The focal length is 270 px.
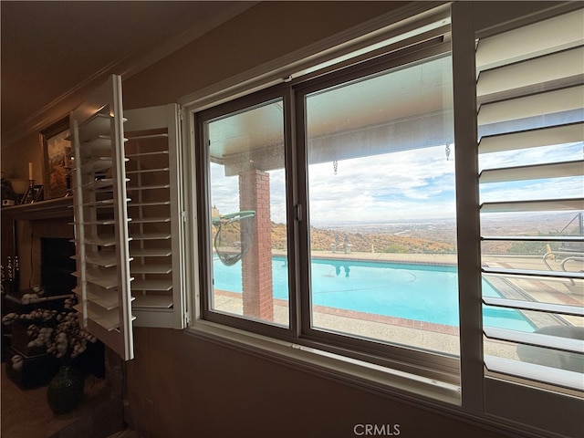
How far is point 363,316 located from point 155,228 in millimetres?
1300

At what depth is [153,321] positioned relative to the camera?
1479 mm

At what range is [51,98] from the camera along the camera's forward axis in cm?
229

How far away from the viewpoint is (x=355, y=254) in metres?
1.15

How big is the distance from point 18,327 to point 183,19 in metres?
2.79

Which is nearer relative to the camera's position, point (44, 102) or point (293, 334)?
point (293, 334)

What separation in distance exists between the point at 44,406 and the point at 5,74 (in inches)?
91.2

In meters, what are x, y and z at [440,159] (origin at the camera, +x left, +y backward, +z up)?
(-0.53, -0.96, 0.21)

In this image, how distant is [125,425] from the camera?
184 cm

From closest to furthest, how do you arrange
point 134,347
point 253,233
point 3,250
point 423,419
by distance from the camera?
point 423,419
point 253,233
point 134,347
point 3,250

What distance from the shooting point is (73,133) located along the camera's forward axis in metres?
1.43

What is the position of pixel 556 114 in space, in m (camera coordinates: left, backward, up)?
(-0.75, -0.76, 0.30)

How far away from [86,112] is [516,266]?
1.89 m

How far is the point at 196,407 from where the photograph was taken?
1.47 m

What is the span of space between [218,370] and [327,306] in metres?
0.68

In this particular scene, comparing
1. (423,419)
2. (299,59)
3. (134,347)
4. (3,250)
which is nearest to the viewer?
(423,419)

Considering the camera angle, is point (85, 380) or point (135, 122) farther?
point (85, 380)

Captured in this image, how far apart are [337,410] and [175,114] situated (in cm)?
156

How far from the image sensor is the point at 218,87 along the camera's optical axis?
135 centimetres

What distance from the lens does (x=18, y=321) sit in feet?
7.47

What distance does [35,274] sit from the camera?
293 centimetres

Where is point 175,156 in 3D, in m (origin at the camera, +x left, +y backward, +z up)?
(0.61, -1.41, 0.33)

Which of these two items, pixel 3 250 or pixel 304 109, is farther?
pixel 3 250
